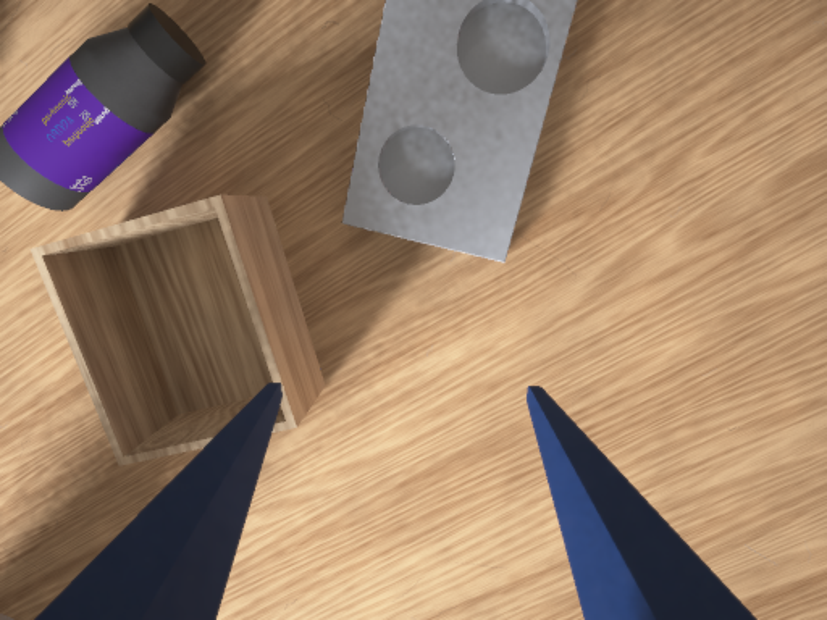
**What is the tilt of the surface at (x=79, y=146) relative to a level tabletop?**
roughly 41 deg

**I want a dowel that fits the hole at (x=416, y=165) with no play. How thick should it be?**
roughly 1.4 inches

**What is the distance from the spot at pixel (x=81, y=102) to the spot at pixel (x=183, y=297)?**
roughly 3.9 inches

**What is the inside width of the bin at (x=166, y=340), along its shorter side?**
roughly 3.2 inches

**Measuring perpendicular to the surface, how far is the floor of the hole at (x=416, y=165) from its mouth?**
roughly 0.3 inches

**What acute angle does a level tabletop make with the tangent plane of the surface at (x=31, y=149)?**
roughly 10 deg

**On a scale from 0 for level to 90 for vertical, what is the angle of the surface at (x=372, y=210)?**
roughly 0 deg

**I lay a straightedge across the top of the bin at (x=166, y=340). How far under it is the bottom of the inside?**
roughly 1.9 inches

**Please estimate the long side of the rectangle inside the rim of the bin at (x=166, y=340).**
roughly 3.9 inches

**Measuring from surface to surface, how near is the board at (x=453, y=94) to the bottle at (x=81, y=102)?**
roughly 3.0 inches

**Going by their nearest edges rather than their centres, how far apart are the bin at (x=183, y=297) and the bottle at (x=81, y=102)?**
roughly 0.7 inches

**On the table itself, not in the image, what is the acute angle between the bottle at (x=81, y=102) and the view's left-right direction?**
roughly 37 deg

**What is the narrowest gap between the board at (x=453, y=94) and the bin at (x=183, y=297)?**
roughly 1.5 inches

